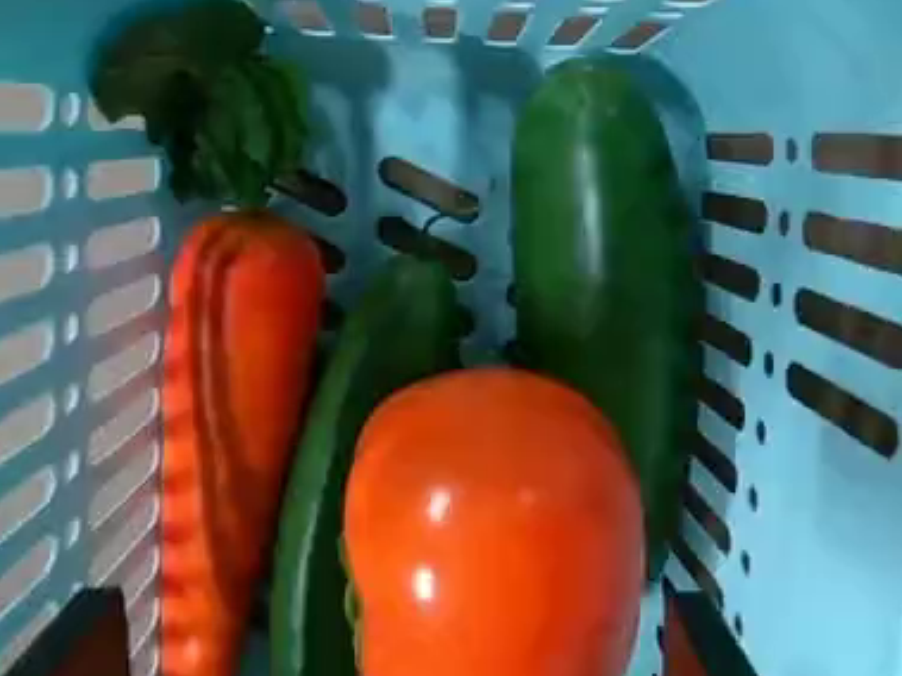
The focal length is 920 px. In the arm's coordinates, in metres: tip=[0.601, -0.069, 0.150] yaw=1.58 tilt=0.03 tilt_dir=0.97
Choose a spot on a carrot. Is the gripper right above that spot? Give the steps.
Carrot: pixel (232, 443)
Going straight down, the gripper lands at: (408, 511)
Error right in the image: about -0.050 m
Error up in the image: about -0.004 m
Image right, in the arm's axes = (cos(yaw), sin(yaw)) = (cos(1.58), sin(1.58)) = (-0.009, 1.000)
Image up, in the arm's axes = (-sin(yaw), cos(yaw)) = (-1.000, -0.009)
Move = error right * image right + error up * image up = -0.050 * (-0.009, 1.000) + (-0.004) * (-1.000, -0.009) = (0.004, -0.050) m
Goal = tip + move = (0.601, -0.069) + (0.004, -0.050) = (0.605, -0.119) m
Length of the move = sqrt(0.004^2 + (-0.050)^2) = 0.050 m
Lined up (within 0.02 m)? 0.050 >= 0.02, so no
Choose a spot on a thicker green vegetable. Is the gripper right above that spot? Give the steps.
Thicker green vegetable: pixel (598, 239)
Going straight down, the gripper lands at: (408, 511)
Error right in the image: about 0.050 m
Error up in the image: about 0.052 m
Image right, in the arm's axes = (cos(yaw), sin(yaw)) = (cos(1.58), sin(1.58)) = (-0.009, 1.000)
Image up, in the arm's axes = (-sin(yaw), cos(yaw)) = (-1.000, -0.009)
Move = error right * image right + error up * image up = 0.050 * (-0.009, 1.000) + 0.052 * (-1.000, -0.009) = (-0.052, 0.050) m
Goal = tip + move = (0.601, -0.069) + (-0.052, 0.050) = (0.549, -0.019) m
Length of the move = sqrt((-0.052)^2 + 0.050^2) = 0.072 m
Lined up (within 0.02 m)? 0.072 >= 0.02, so no
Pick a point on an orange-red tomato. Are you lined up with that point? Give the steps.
Orange-red tomato: pixel (498, 562)
Going straight down, the gripper lands at: (408, 511)
Error right in the image: about 0.019 m
Error up in the image: about -0.009 m
Image right, in the arm's axes = (cos(yaw), sin(yaw)) = (cos(1.58), sin(1.58)) = (-0.009, 1.000)
Image up, in the arm's axes = (-sin(yaw), cos(yaw)) = (-1.000, -0.009)
Move = error right * image right + error up * image up = 0.019 * (-0.009, 1.000) + (-0.009) * (-1.000, -0.009) = (0.009, 0.019) m
Goal = tip + move = (0.601, -0.069) + (0.009, 0.019) = (0.610, -0.050) m
Length of the move = sqrt(0.009^2 + 0.019^2) = 0.021 m
Lined up (within 0.02 m)? 0.021 >= 0.02, so no
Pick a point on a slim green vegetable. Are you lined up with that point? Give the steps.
Slim green vegetable: pixel (327, 617)
Going straight down, the gripper lands at: (408, 511)
Error right in the image: about -0.024 m
Error up in the image: about -0.054 m
Image right, in the arm's axes = (cos(yaw), sin(yaw)) = (cos(1.58), sin(1.58)) = (-0.009, 1.000)
Image up, in the arm's axes = (-sin(yaw), cos(yaw)) = (-1.000, -0.009)
Move = error right * image right + error up * image up = -0.024 * (-0.009, 1.000) + (-0.054) * (-1.000, -0.009) = (0.054, -0.024) m
Goal = tip + move = (0.601, -0.069) + (0.054, -0.024) = (0.655, -0.093) m
Length of the move = sqrt(0.054^2 + (-0.024)^2) = 0.059 m
Lined up (within 0.02 m)? 0.059 >= 0.02, so no
